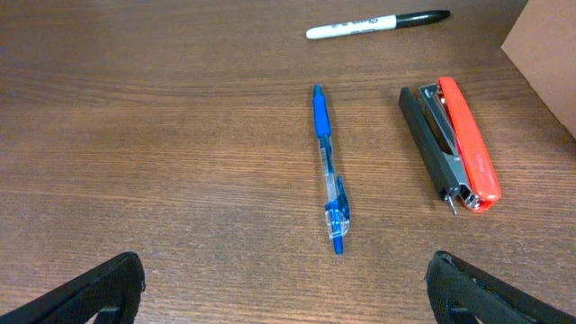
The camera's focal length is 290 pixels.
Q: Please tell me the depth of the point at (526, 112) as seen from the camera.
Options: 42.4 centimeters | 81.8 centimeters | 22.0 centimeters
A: 22.0 centimeters
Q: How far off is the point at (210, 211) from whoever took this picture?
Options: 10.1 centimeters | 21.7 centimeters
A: 21.7 centimeters
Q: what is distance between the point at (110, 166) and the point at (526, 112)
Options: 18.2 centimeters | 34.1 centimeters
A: 34.1 centimeters
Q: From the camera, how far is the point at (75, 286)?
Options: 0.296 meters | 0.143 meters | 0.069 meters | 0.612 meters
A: 0.069 meters
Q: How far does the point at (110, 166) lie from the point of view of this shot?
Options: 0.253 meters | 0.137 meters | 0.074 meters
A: 0.253 meters
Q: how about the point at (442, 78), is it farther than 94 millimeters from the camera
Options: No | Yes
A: Yes
